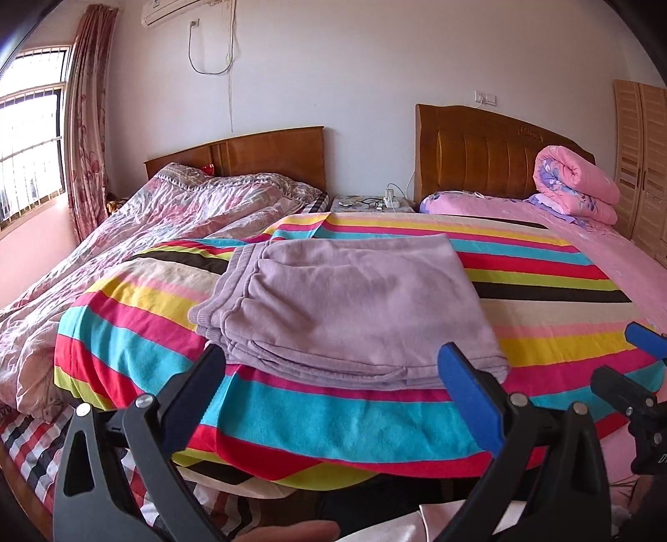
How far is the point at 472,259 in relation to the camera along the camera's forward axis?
1.414 feet

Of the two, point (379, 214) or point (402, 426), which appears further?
point (379, 214)

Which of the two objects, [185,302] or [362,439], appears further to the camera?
[185,302]

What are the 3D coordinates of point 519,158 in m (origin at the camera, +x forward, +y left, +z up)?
(1.295, -1.284, 0.799)

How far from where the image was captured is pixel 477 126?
128.6cm

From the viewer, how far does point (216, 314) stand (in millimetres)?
240

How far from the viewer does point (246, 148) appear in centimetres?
156.0

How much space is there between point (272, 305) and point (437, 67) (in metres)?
1.86

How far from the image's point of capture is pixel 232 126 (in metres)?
1.52

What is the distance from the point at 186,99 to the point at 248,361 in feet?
6.87

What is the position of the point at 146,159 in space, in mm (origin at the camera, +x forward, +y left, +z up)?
(1627, 1603, 985)

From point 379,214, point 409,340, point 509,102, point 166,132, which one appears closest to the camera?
point 409,340

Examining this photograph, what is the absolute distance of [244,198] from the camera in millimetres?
1317

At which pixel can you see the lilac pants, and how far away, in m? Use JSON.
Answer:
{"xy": [345, 308], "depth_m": 0.275}

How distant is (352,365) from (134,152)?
2531 mm

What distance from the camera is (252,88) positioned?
137.4cm

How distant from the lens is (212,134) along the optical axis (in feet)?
5.08

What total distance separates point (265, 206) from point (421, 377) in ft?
4.10
